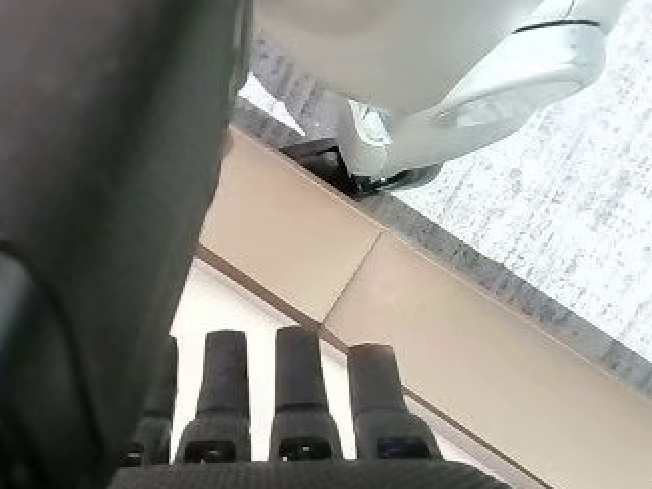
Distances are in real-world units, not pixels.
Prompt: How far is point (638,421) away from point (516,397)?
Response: 3 inches.

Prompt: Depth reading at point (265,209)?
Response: 16 inches.

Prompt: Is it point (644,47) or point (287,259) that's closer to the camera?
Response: Point (287,259).

